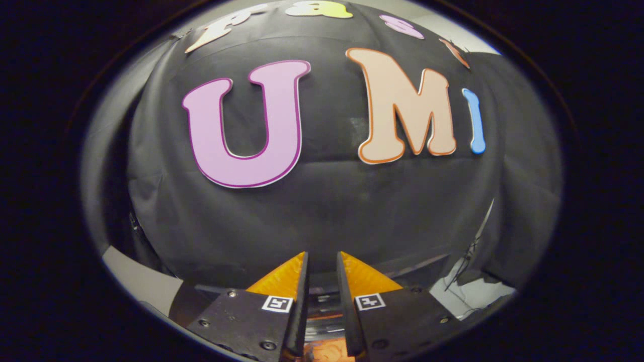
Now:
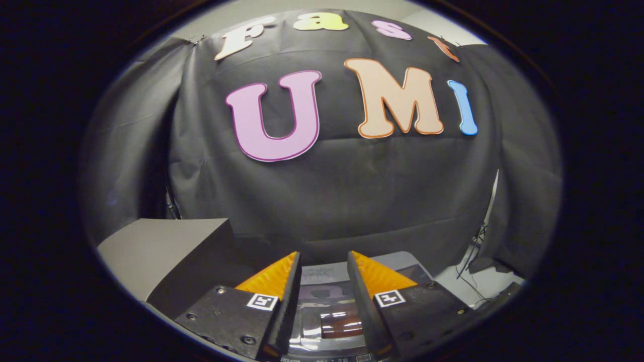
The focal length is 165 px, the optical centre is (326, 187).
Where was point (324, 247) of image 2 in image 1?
hidden
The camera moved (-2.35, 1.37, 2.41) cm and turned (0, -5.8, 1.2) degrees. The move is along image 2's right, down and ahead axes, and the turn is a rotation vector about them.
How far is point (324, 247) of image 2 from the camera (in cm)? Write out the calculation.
In image 1: hidden, so can't triangulate
Depth ≈ 50.8 cm
